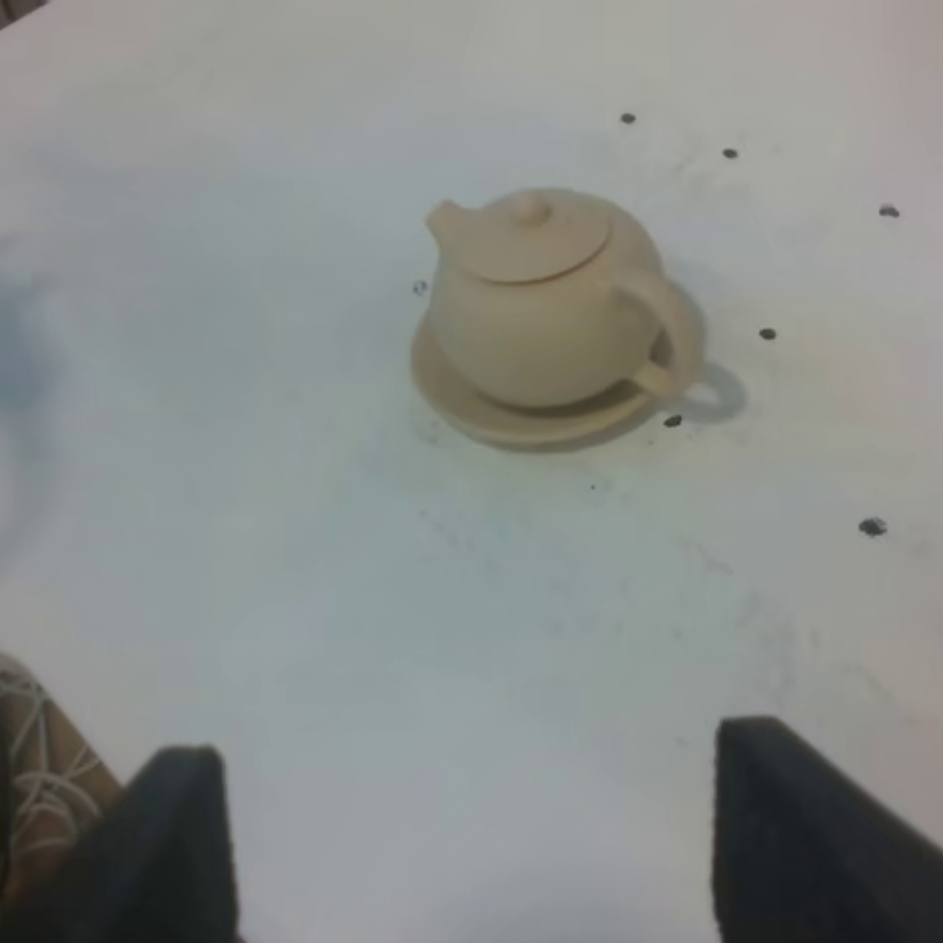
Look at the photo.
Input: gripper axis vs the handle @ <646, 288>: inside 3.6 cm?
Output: no
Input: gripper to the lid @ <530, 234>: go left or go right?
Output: right
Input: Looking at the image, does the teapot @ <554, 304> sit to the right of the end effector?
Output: yes
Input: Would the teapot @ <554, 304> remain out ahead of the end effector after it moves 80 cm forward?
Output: no
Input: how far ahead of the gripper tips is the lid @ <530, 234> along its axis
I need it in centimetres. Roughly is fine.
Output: 33 cm
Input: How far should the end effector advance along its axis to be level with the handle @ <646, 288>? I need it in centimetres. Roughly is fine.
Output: 31 cm
